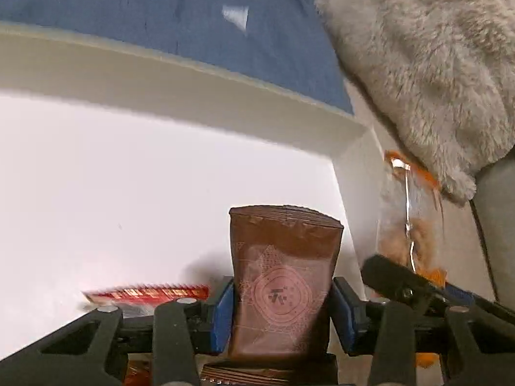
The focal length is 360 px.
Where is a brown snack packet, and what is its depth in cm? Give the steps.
Location: (283, 249)
Edges: (235, 285), (330, 285)
Span in the image = 330 − 235 = 95 px
Physical span ≈ 3.6 cm
Distance from the camera = focal length × physical span ÷ span in the image = 360 × 3.6 ÷ 95 = 13.6 cm
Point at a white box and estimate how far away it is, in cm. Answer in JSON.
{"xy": [59, 165], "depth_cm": 18.1}
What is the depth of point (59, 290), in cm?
15.5
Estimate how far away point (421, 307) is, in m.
0.135
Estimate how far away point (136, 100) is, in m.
0.218
